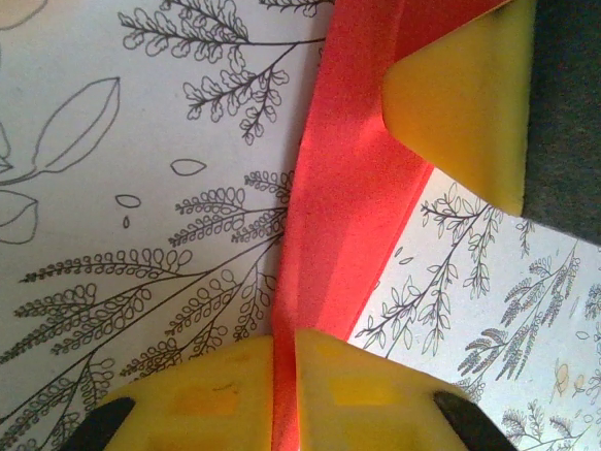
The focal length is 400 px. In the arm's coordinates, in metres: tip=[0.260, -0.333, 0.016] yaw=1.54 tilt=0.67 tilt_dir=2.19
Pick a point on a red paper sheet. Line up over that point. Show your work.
Red paper sheet: at (359, 183)
Where the gripper would land: (282, 351)
Gap right in the image ≈ 0.022 m
Gap up in the image ≈ 0.039 m
Image right, in the arm's axes = (cos(yaw), sin(yaw)) = (cos(1.54), sin(1.54)) = (0.031, 1.000)
Image up, in the arm's axes = (-sin(yaw), cos(yaw)) = (-1.000, 0.031)
Move = gap right × image right + gap up × image up = 0.022 × (0.031, 1.000) + 0.039 × (-1.000, 0.031) = (-0.038, 0.023) m
Goal = tip + move = (0.260, -0.333) + (-0.038, 0.023) = (0.222, -0.310) m
Length of the move = √((-0.038)² + 0.023²) = 0.044 m
Lined up before moving (within 0.02 m)? 0.044 ≥ 0.02, so no
